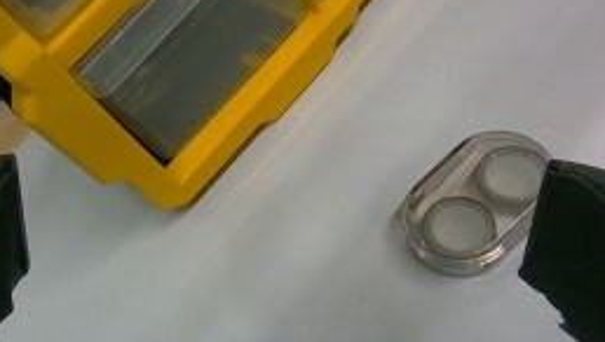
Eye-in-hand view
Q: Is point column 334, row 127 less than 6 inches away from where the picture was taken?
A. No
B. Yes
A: A.
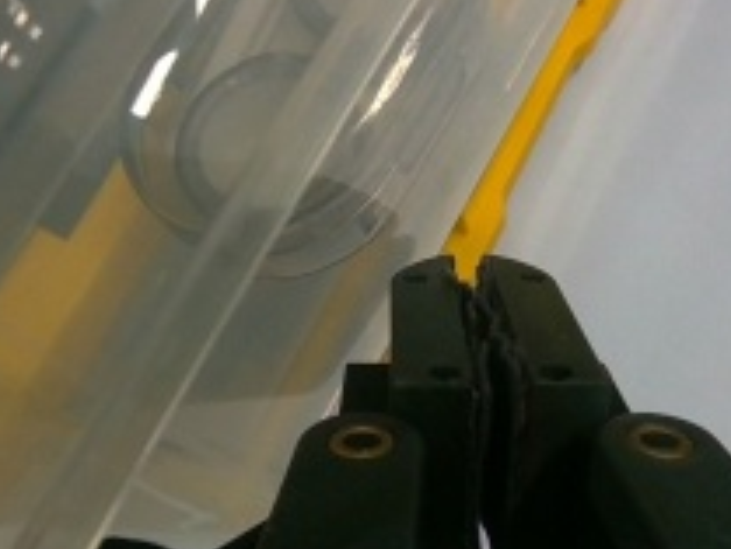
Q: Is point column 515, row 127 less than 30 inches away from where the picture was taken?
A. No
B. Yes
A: B.
